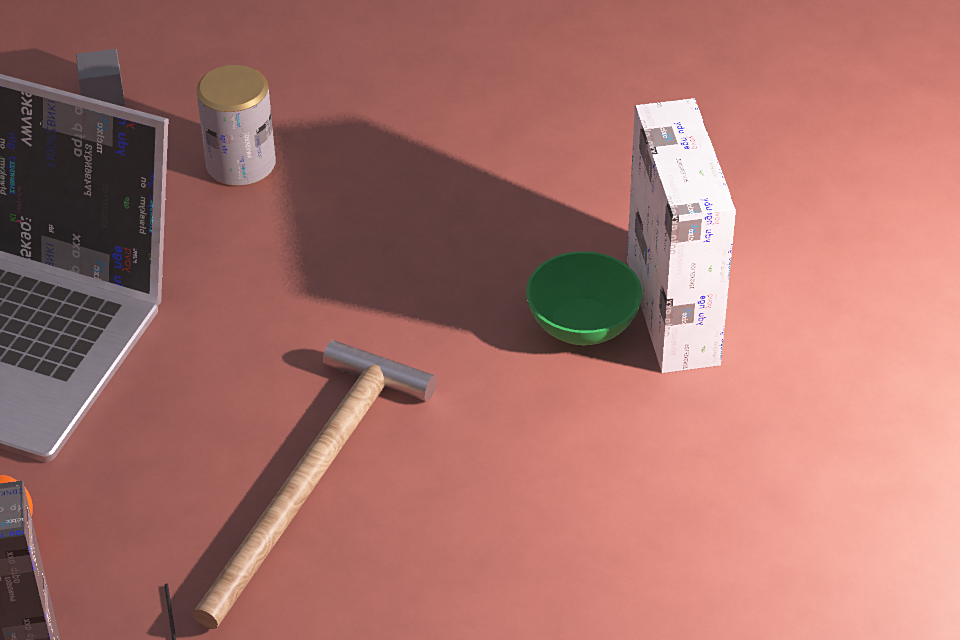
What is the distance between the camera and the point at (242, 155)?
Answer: 236 centimeters
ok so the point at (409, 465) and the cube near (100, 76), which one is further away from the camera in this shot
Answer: the cube near (100, 76)
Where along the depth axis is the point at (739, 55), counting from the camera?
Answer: 254 centimeters
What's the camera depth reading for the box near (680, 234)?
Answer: 207 centimeters
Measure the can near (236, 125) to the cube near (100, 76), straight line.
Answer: 21 centimeters
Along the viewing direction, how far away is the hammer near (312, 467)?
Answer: 208 centimeters
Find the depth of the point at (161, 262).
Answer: 224 centimeters
